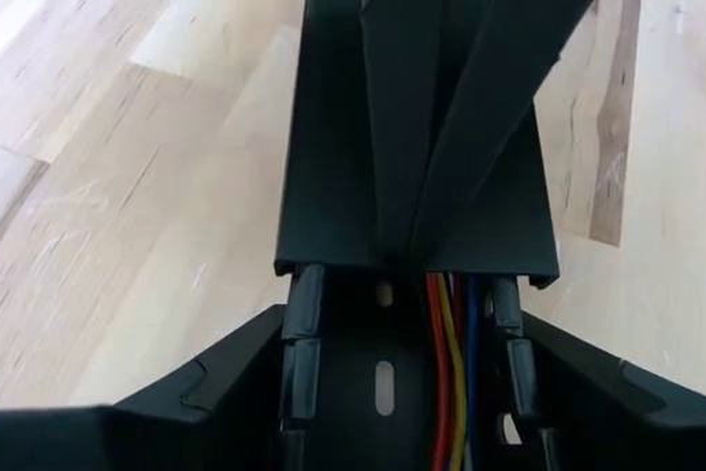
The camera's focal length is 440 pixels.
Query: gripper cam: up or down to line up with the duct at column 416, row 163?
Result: To line up on the duct at column 416, row 163, the camera view shows the gripper should go up.
